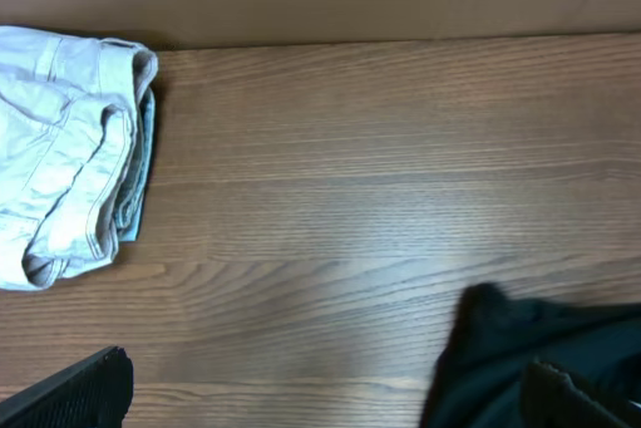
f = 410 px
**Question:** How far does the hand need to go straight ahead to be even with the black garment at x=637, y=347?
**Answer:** approximately 8.9 inches

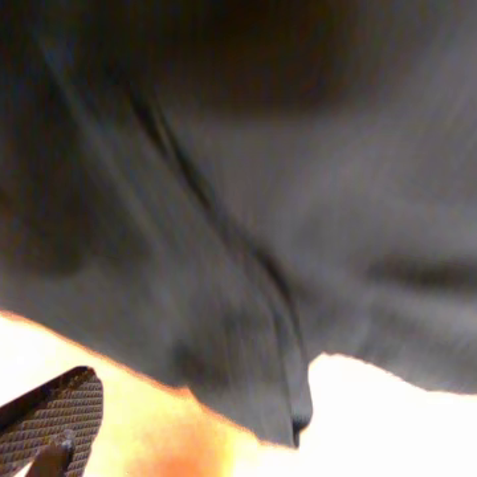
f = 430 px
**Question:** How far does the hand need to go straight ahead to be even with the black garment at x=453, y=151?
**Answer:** approximately 2.4 inches

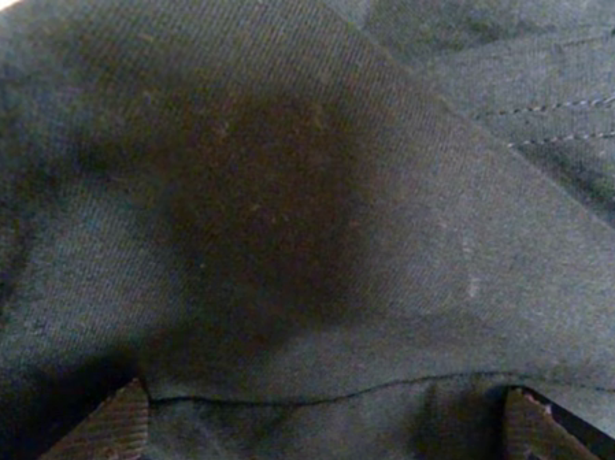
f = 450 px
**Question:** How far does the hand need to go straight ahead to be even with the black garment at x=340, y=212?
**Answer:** approximately 0.3 inches

